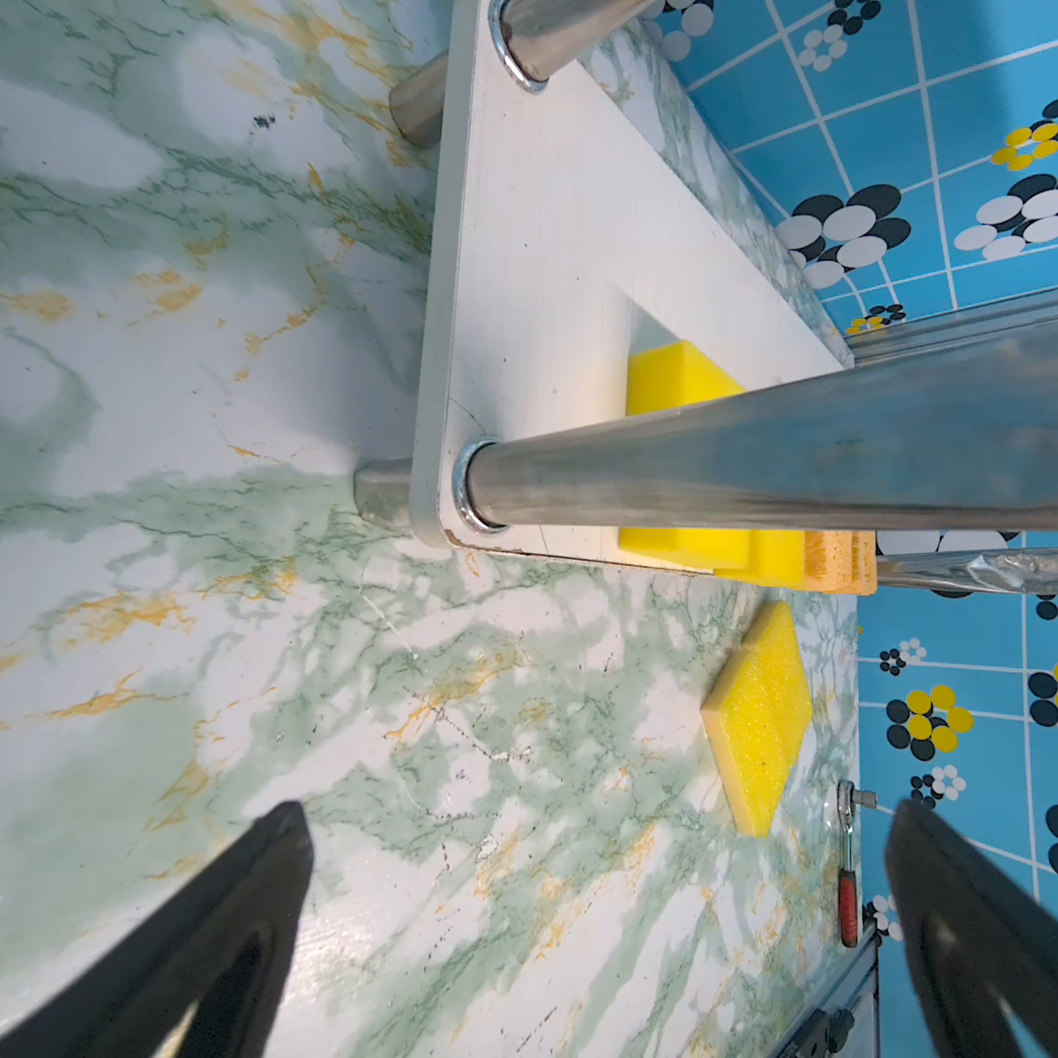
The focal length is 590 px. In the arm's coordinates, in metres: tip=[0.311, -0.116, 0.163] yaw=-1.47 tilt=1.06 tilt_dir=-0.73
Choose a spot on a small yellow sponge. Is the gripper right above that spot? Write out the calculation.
Small yellow sponge: pixel (756, 711)
Going straight down, the gripper lands at: (198, 720)
Gap right in the picture ≈ 0.385 m
Gap up in the picture ≈ -0.050 m
Picture right, in the arm's axes = (cos(yaw), sin(yaw)) = (cos(-1.47), sin(-1.47)) = (0.101, -0.995)
Picture up, in the arm's axes = (-sin(yaw), cos(yaw)) = (0.995, 0.101)
Move = gap right × picture right + gap up × picture up = 0.385 × (0.101, -0.995) + (-0.050) × (0.995, 0.101) = (-0.011, -0.388) m
Target = tip + move = (0.311, -0.116) + (-0.011, -0.388) = (0.300, -0.504) m
Length of the move = √((-0.011)² + (-0.388)²) = 0.388 m
Lined up (within 0.02 m)? 0.388 ≥ 0.02, so no
